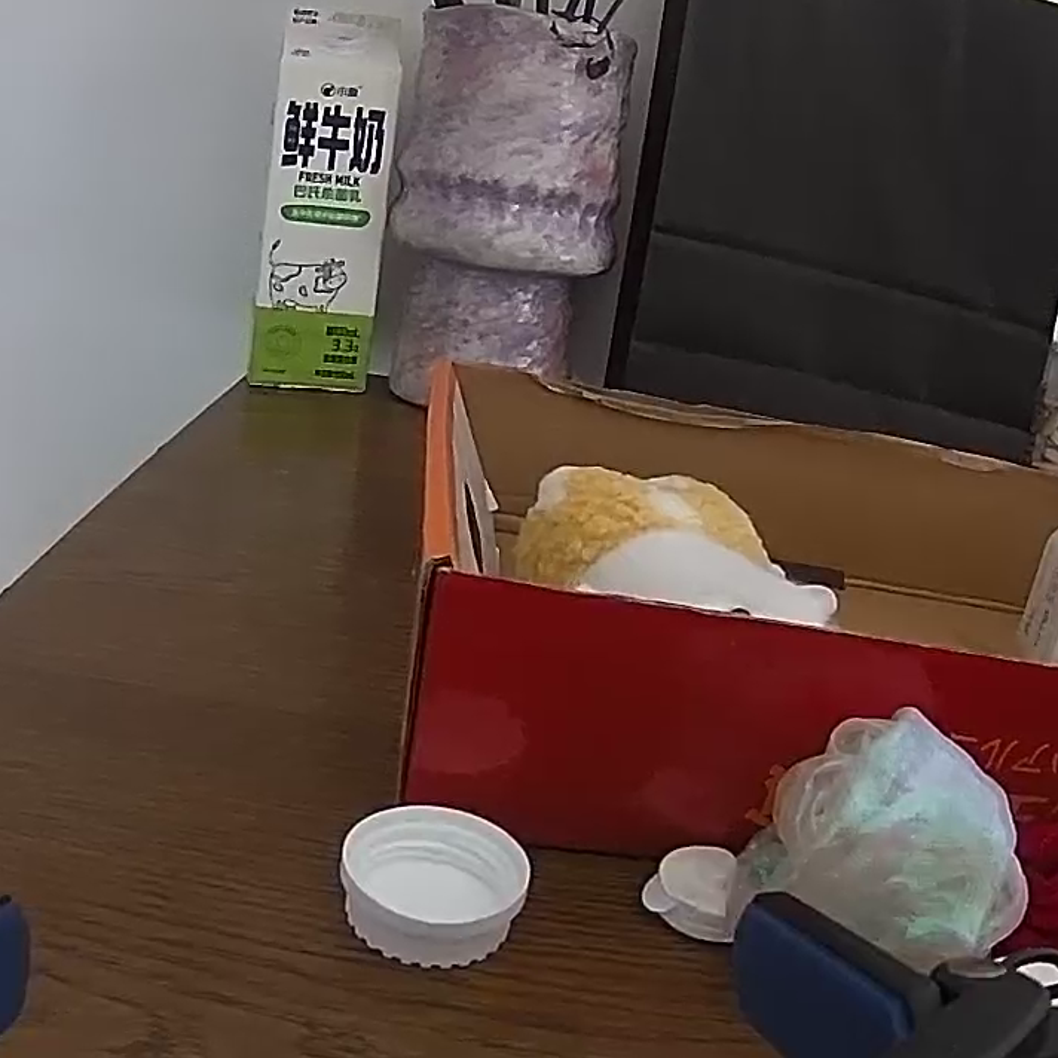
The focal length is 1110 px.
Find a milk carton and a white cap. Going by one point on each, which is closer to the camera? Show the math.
Milk carton: pixel (327, 208), depth ≈ 61.6 cm
White cap: pixel (434, 884), depth ≈ 23.2 cm
Comparison: 23.2 < 61.6
Answer: white cap
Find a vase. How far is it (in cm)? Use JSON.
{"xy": [513, 186], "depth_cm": 56.9}
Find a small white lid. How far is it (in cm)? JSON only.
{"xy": [694, 892], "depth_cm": 24.8}
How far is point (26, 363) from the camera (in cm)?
78.4
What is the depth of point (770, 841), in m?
0.24
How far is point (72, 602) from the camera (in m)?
0.37
